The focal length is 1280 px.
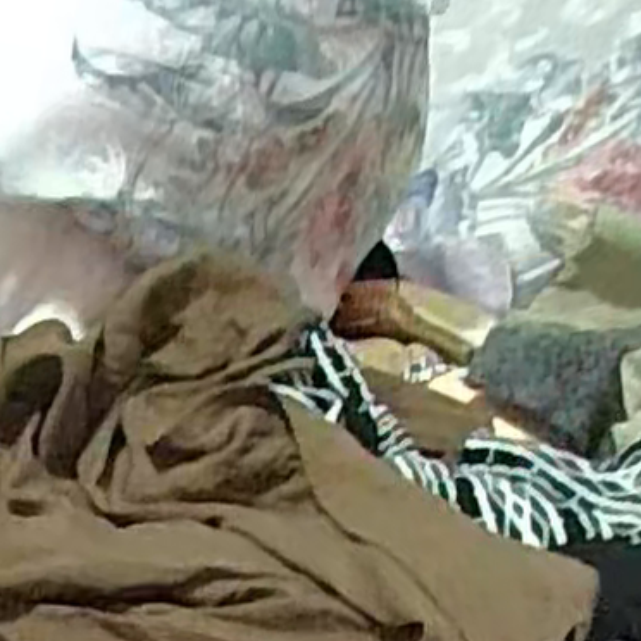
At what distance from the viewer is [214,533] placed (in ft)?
1.846

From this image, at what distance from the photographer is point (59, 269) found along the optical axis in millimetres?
719

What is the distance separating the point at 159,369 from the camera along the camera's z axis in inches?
28.37

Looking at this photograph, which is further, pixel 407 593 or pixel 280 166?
pixel 280 166

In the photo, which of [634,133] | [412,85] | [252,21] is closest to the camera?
[252,21]

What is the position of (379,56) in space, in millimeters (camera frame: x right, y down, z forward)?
(39, -176, 866)

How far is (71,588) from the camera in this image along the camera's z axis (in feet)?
1.753

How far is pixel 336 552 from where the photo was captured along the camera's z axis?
543mm

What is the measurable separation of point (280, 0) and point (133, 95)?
14.0 centimetres

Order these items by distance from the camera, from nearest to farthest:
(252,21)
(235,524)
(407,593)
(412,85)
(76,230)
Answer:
(407,593) → (235,524) → (76,230) → (252,21) → (412,85)

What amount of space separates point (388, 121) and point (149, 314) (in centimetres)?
23.4

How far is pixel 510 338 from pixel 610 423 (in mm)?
82

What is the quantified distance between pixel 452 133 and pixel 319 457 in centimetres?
67.4

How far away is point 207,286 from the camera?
744 mm

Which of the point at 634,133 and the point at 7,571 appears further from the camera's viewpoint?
the point at 634,133

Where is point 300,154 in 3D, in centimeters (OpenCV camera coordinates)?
(-1.3, -10.5, 81.4)

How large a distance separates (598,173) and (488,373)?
0.388 meters

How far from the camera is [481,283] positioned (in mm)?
1110

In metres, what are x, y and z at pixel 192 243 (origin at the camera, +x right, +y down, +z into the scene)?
(-0.076, -0.045, 0.751)

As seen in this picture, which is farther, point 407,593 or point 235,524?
point 235,524

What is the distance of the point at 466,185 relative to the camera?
1.150m

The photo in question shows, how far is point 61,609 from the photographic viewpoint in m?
0.534

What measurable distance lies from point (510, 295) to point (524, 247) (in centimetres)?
4.2
